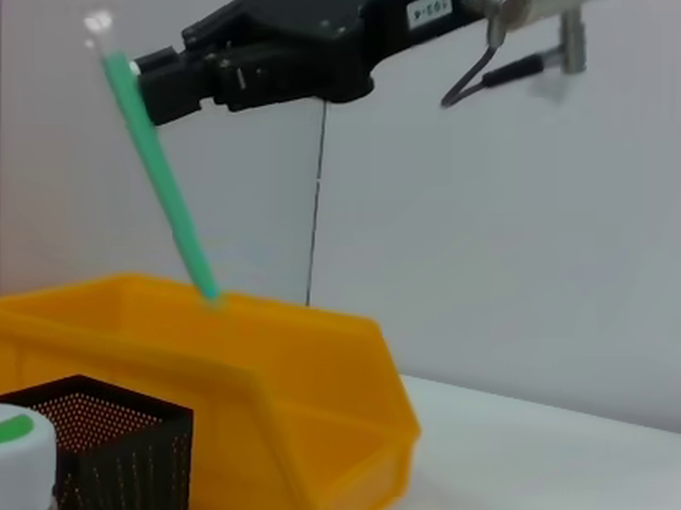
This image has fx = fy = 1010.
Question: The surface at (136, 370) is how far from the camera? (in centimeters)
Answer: The depth is 49.3cm.

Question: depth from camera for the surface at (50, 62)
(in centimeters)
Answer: Its depth is about 60.5cm.

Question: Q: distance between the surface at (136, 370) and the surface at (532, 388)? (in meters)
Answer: About 0.479m.

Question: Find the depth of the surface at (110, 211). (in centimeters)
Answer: About 67.4cm from the camera.

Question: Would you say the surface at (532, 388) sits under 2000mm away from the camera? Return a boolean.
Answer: True

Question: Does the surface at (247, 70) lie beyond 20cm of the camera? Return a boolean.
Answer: True

